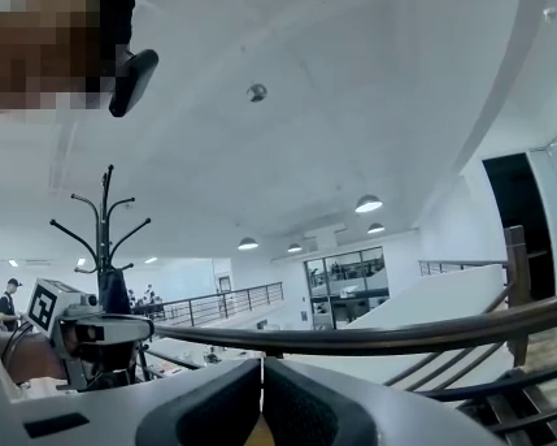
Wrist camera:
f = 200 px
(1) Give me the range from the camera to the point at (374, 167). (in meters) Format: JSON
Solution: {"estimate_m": 4.44}
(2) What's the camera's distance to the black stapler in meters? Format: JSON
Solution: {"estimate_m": null}
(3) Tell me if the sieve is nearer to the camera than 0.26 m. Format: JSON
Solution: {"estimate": null}
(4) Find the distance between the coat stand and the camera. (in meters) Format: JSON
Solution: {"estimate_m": 0.59}
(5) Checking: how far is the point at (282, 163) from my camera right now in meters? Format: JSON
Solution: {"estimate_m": 3.95}
